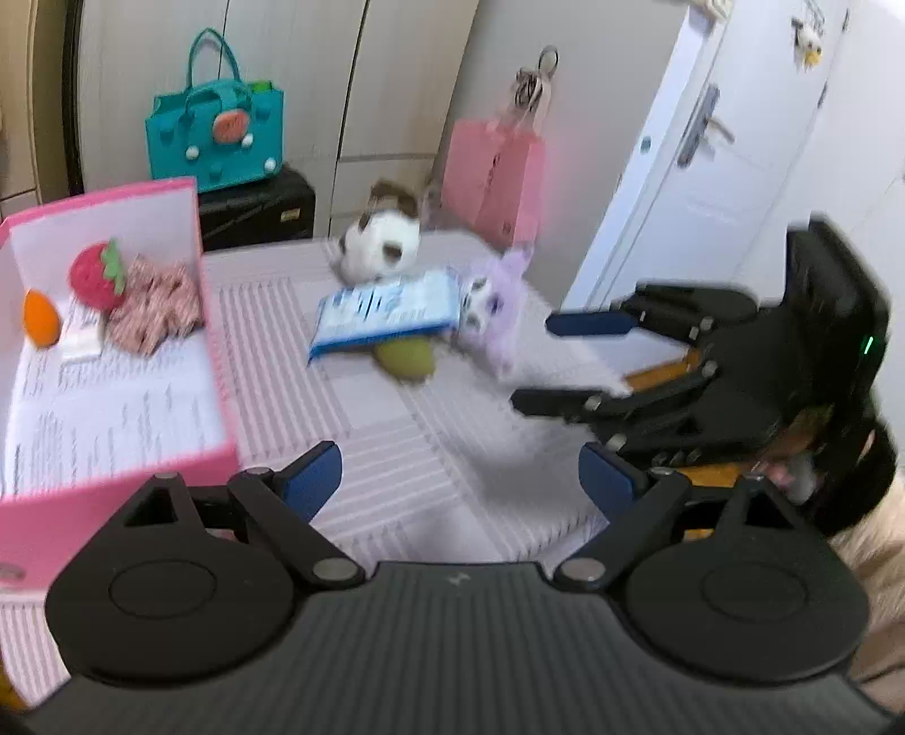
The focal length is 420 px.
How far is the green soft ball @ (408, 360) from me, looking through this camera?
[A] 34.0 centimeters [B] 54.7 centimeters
[A]
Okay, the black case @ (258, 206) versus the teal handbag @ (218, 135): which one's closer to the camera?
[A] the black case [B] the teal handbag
[B]
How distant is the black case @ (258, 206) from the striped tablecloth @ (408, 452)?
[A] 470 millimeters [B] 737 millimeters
[B]
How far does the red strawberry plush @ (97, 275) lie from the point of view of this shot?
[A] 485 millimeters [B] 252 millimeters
[B]
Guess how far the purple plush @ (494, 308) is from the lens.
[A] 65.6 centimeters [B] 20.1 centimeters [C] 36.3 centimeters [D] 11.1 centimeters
[C]
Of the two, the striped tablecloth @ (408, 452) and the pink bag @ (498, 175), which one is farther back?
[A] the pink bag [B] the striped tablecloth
[A]
